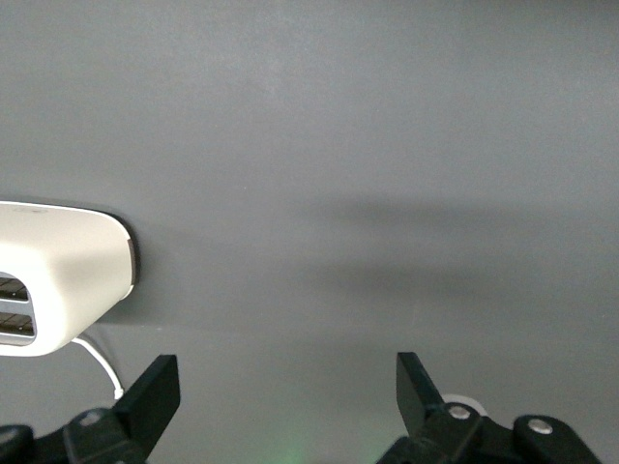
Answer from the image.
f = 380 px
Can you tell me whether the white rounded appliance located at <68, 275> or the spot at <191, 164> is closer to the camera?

The white rounded appliance located at <68, 275>, I think.

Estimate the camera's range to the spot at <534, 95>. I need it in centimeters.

43.5 cm.

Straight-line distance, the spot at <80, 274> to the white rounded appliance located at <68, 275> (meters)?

0.018 m

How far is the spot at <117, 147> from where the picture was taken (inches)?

19.0 in or so.

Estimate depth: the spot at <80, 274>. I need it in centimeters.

40.8 cm or so.

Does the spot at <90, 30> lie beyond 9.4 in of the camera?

Yes.

